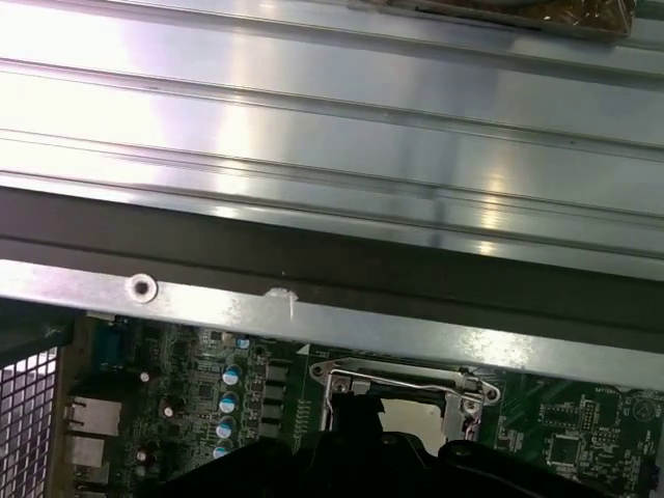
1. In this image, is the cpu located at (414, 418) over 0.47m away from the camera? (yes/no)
No
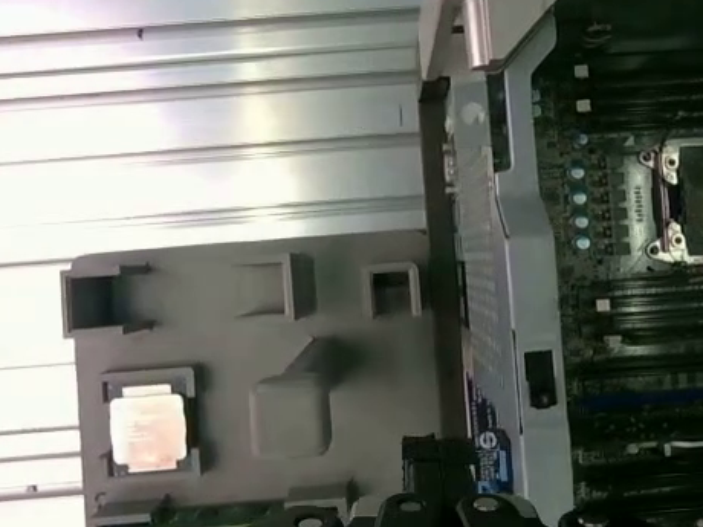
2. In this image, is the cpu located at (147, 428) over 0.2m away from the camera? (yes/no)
Yes
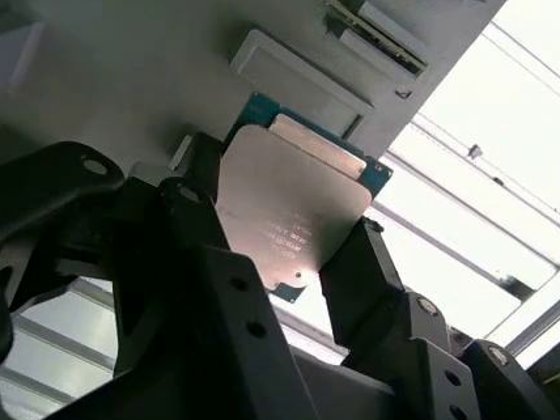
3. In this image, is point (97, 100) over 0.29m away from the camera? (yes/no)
No
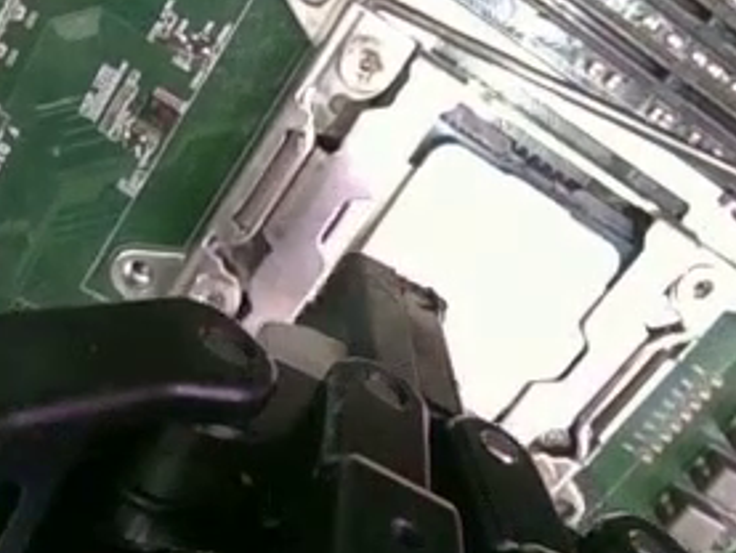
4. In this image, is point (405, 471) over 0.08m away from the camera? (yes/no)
Yes
